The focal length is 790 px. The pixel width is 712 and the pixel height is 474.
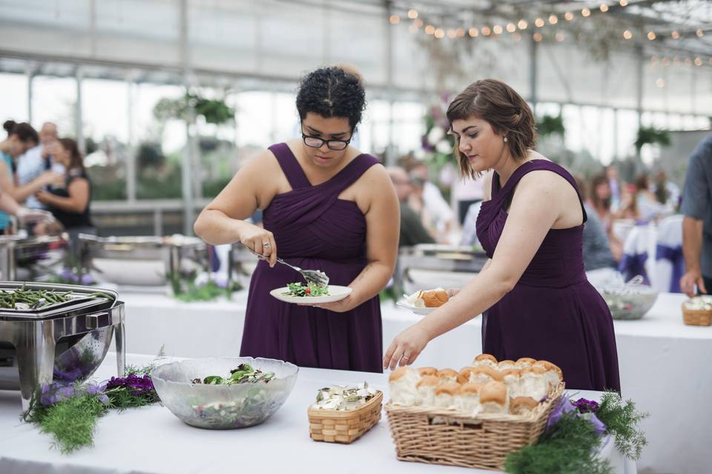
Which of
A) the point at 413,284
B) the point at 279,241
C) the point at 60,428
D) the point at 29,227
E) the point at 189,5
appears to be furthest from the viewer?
the point at 189,5

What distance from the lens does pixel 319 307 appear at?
2221mm

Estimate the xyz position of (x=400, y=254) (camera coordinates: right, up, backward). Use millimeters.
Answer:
(181, -70, -3189)

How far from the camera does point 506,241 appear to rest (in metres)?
1.74

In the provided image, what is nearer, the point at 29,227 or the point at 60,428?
the point at 60,428

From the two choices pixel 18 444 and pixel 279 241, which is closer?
pixel 18 444

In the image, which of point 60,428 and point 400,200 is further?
point 400,200

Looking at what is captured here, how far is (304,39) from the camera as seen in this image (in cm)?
1012

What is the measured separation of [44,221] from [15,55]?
420cm

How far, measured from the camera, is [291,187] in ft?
7.39

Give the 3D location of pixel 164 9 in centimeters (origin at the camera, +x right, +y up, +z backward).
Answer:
(-214, 254, -887)

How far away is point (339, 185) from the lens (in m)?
2.23

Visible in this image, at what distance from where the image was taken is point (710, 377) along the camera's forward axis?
2705 millimetres

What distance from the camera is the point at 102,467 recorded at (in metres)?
1.37

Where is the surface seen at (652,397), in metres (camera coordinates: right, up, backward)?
(1.06, -0.57, -2.83)

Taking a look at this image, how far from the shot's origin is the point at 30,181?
17.9ft

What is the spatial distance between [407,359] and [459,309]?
181 mm

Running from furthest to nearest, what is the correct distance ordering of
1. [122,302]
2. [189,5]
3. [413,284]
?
[189,5] → [413,284] → [122,302]

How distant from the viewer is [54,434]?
58.3 inches

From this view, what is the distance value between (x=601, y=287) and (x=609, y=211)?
3564 millimetres

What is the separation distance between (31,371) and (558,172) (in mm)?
1254

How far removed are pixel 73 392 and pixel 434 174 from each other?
10.7 m

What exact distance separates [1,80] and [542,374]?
24.0 feet
